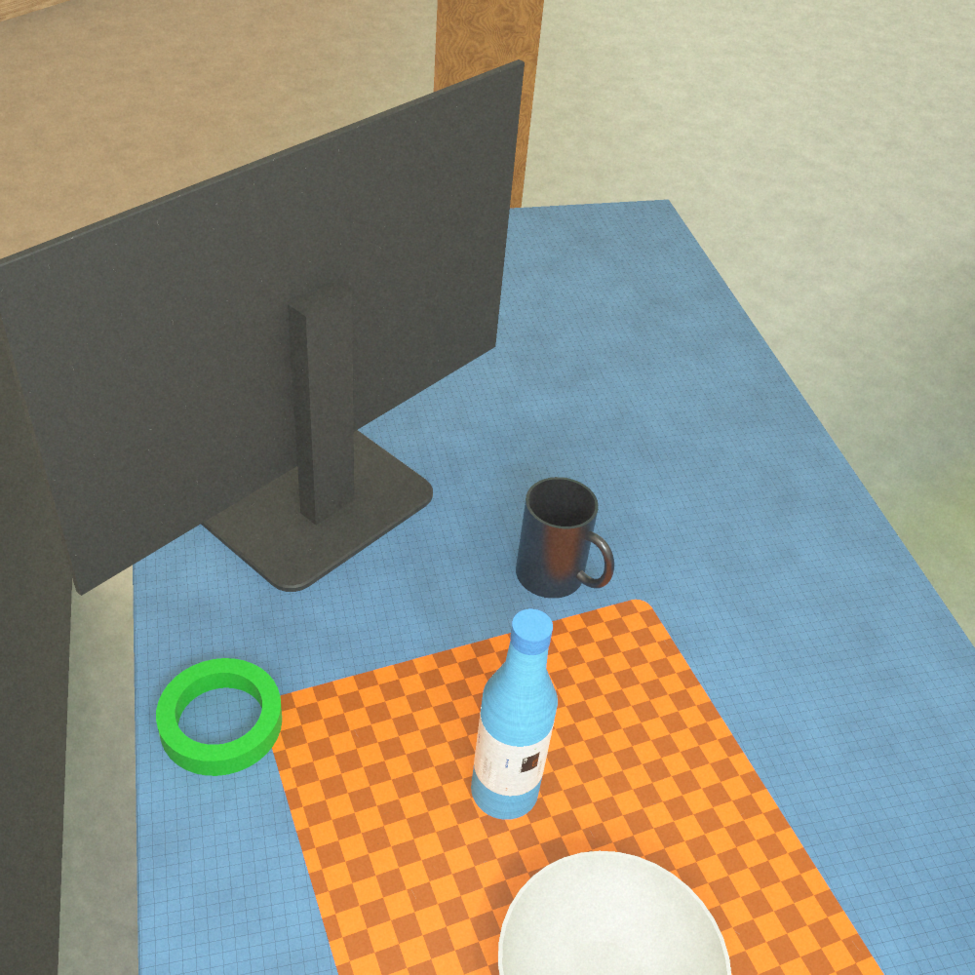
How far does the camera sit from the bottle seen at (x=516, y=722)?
Close to 83.7 centimeters.
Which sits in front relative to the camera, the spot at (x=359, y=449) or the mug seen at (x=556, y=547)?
the mug seen at (x=556, y=547)
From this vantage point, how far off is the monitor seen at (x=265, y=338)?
About 98.2 centimeters from the camera.
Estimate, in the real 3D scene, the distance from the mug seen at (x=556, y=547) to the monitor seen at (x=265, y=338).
Around 34.2 centimeters.
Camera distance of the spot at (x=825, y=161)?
Somewhere near 331.3 centimeters.
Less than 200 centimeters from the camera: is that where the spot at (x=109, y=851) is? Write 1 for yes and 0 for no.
1
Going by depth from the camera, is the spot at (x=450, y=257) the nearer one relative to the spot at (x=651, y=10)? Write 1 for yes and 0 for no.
1
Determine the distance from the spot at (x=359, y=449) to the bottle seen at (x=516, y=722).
That's roughly 49.5 centimeters.
